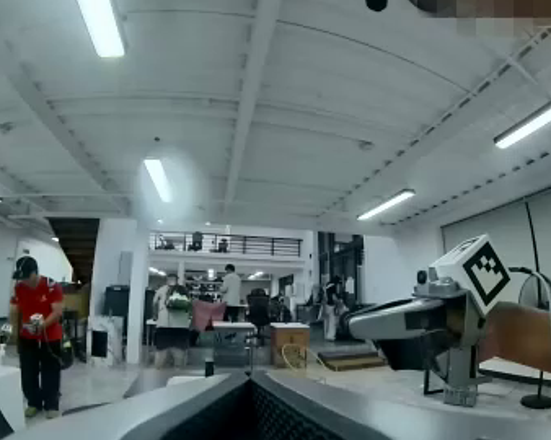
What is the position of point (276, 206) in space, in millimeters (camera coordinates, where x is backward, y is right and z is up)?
(-4522, 17, 254)

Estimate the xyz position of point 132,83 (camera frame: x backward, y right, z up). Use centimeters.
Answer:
(-178.0, -116.0, 119.2)

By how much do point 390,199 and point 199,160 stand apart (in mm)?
2580

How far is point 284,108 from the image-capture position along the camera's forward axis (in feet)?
7.35

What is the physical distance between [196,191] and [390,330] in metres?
3.97

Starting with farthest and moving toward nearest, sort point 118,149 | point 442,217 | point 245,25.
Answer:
point 442,217 > point 118,149 > point 245,25

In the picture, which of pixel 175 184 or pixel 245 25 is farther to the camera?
pixel 175 184

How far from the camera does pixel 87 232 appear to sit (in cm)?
442.3

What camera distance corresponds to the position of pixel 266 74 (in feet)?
6.11

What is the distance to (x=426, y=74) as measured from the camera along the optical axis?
5.789 feet

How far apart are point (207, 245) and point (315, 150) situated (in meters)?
3.23

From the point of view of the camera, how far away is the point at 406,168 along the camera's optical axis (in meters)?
2.89

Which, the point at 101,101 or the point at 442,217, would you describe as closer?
the point at 101,101

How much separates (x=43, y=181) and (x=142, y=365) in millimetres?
3503

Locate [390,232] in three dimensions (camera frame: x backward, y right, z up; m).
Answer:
(-5.284, 2.534, -0.230)

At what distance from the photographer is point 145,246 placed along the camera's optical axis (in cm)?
405.3

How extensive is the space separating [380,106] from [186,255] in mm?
4359

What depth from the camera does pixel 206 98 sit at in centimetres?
206.6

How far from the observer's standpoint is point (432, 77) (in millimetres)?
1787

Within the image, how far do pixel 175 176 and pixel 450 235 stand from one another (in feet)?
16.54

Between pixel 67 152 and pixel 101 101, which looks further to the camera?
pixel 67 152

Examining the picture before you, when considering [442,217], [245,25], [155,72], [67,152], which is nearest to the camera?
[245,25]

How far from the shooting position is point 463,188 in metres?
3.69
